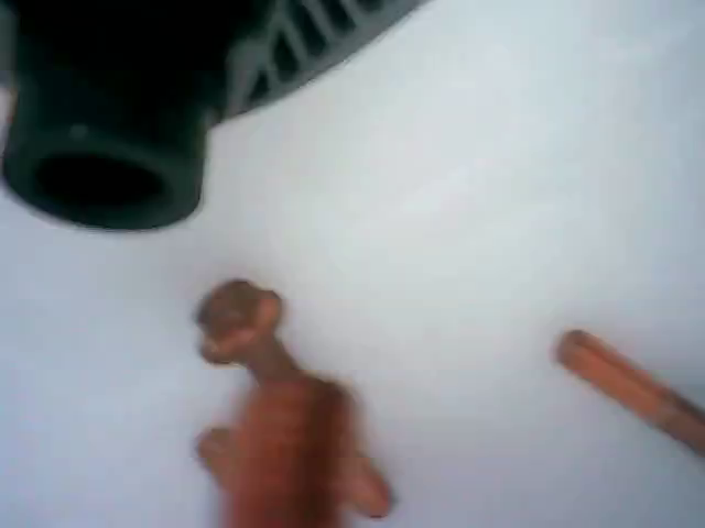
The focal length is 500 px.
**Question:** So how far away from us is the point at (510, 477) in this picture?
**Answer:** 19.3 cm

**Question:** Between the point at (446, 502) and the point at (188, 496), how far is it?
**Answer:** 9.8 cm

**Question:** How far does the camera sit from the point at (108, 487)?
**Answer:** 19.1 cm

**Question:** Find the distance between the point at (188, 496) and the camera.
**Answer:** 19.0 cm

